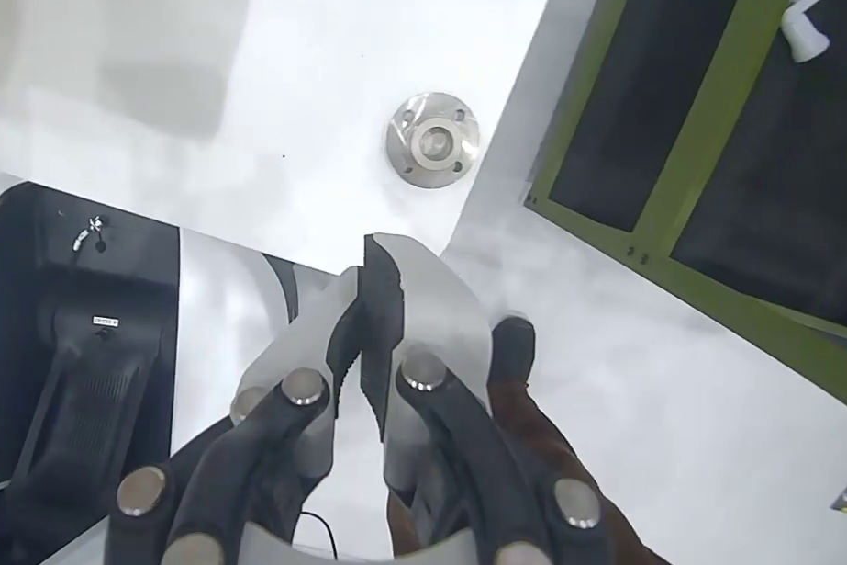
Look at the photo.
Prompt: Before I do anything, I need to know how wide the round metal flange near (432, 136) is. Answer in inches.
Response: 2.2 in.

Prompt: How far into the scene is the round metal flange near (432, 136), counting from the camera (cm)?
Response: 26.7 cm.

